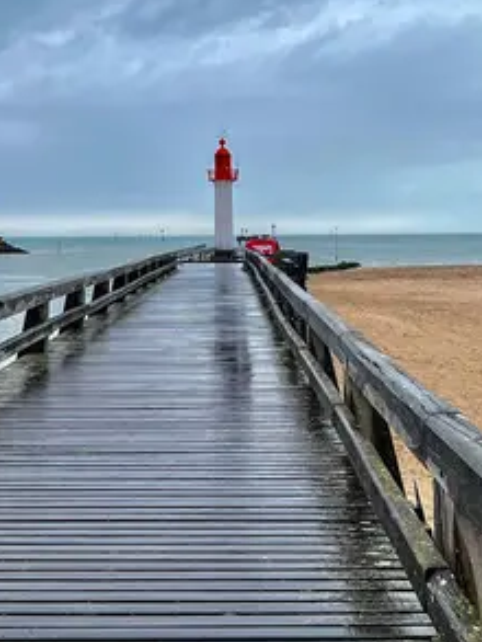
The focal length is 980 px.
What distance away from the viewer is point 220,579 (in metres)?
4.05

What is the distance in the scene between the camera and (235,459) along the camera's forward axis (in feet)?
20.6

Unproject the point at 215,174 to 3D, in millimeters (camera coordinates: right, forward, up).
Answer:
(-849, 32621, 4936)

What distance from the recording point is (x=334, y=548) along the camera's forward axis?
4448 mm

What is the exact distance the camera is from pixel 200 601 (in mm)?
3796

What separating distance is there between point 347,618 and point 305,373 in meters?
5.67

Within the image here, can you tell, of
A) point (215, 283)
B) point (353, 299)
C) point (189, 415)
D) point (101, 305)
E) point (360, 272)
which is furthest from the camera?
point (360, 272)

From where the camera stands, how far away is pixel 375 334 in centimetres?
2546

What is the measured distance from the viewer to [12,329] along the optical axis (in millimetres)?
29359

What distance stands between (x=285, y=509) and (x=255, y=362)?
5.61m

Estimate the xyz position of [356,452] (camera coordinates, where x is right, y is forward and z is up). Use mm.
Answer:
(617, 5306, -702)

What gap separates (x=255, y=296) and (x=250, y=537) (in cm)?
1521

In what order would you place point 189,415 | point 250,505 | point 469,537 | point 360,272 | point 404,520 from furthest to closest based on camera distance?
point 360,272 > point 189,415 > point 250,505 > point 404,520 > point 469,537

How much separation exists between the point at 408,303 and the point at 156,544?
112 feet

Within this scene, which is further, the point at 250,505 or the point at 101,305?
the point at 101,305

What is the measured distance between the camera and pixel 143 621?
3606 mm

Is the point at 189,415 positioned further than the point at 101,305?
No

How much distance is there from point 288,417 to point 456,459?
15.9ft

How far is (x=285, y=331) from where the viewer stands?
12.4m

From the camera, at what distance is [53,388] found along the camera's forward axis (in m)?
9.01

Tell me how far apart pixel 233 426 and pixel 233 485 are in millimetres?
1719

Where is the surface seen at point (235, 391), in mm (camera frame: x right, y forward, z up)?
(-50, 8894, -630)

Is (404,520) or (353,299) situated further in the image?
(353,299)
